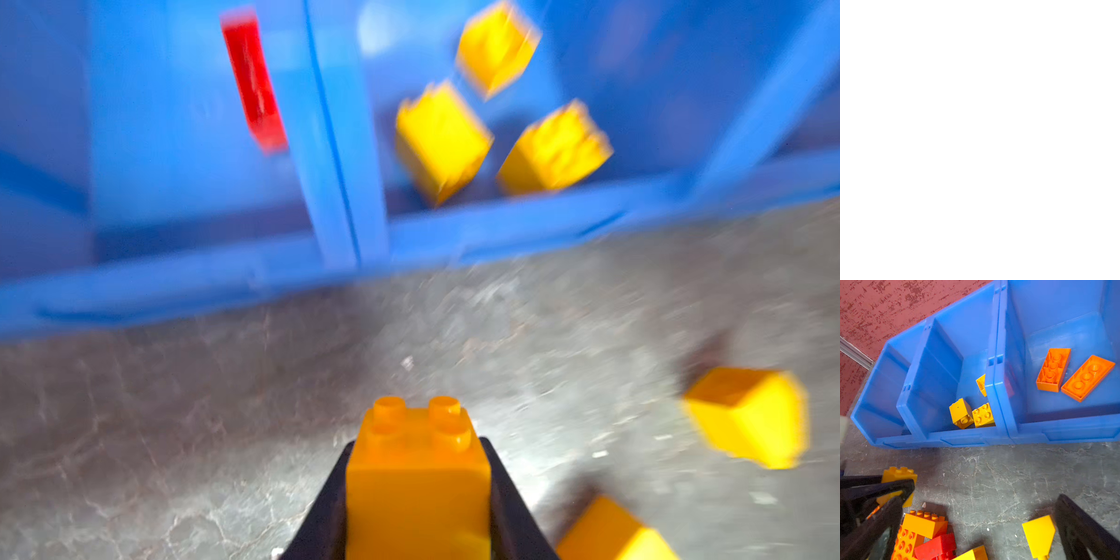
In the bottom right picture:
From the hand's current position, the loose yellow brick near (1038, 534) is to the right.
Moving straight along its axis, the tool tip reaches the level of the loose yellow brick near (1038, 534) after 1.2 inches.
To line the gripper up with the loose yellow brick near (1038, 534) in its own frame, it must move 3.5 inches down.
